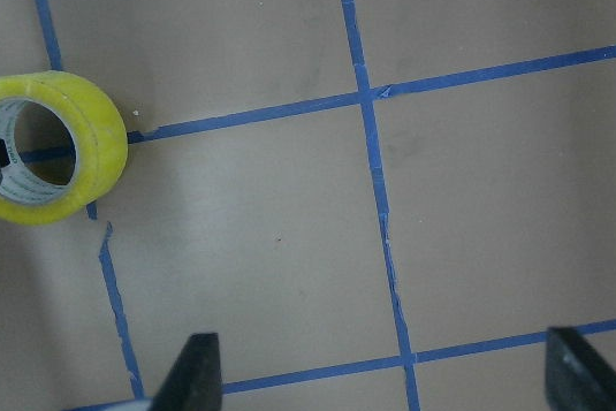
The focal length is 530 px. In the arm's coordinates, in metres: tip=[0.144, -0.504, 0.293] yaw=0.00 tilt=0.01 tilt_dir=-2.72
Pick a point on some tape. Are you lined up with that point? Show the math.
Tape: pixel (29, 200)
Going straight down, the gripper lands at: (357, 183)
Gap right in the picture ≈ -0.254 m
Gap up in the picture ≈ -0.002 m
Picture right, in the arm's axes = (cos(yaw), sin(yaw)) = (cos(0.00), sin(0.00)) = (1.000, 0.000)
Picture up, in the arm's axes = (-sin(yaw), cos(yaw)) = (0.000, 1.000)
Move = gap right × picture right + gap up × picture up = -0.254 × (1.000, 0.000) + (-0.002) × (0.000, 1.000) = (-0.254, -0.002) m
Goal = tip + move = (0.144, -0.504) + (-0.254, -0.002) = (-0.110, -0.506) m
Length of the move = √((-0.254)² + (-0.002)²) = 0.254 m
Lined up (within 0.02 m)? 0.254 ≥ 0.02, so no
